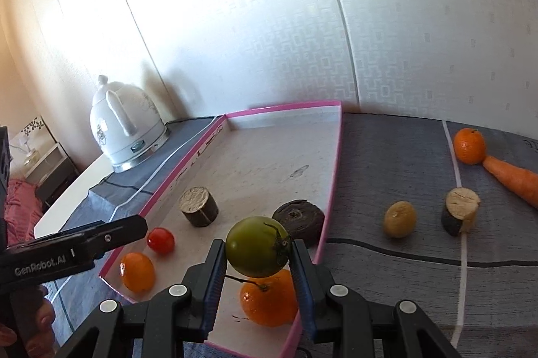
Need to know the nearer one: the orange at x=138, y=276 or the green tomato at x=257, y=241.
the green tomato
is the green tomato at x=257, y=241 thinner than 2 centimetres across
no
